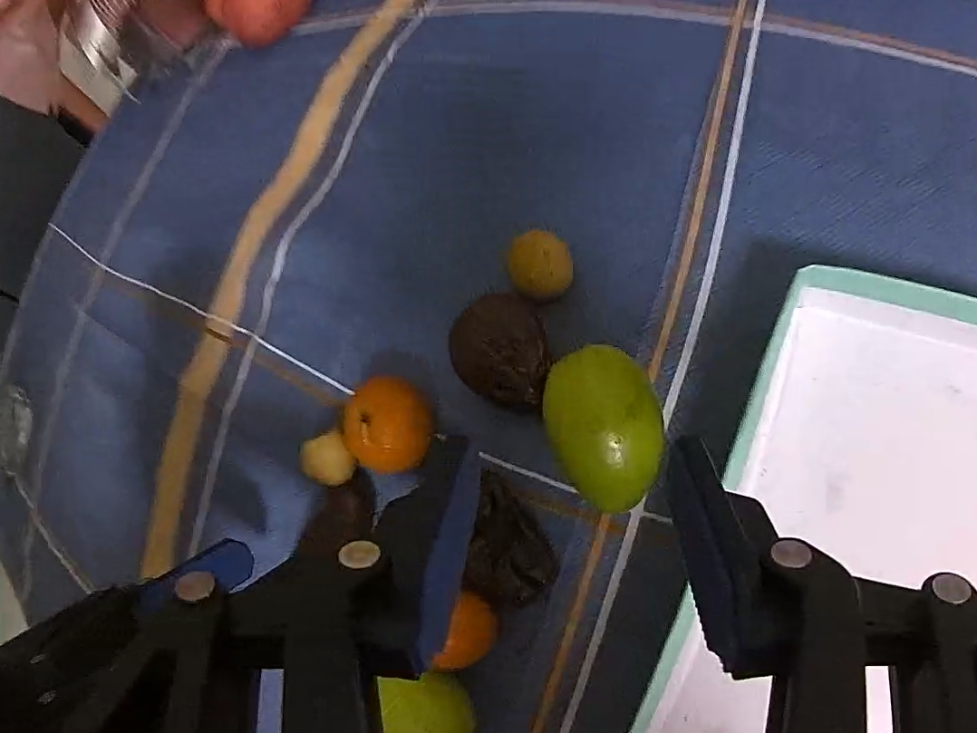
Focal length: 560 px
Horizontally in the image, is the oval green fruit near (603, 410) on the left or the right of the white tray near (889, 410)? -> left
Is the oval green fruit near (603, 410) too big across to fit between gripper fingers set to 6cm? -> no
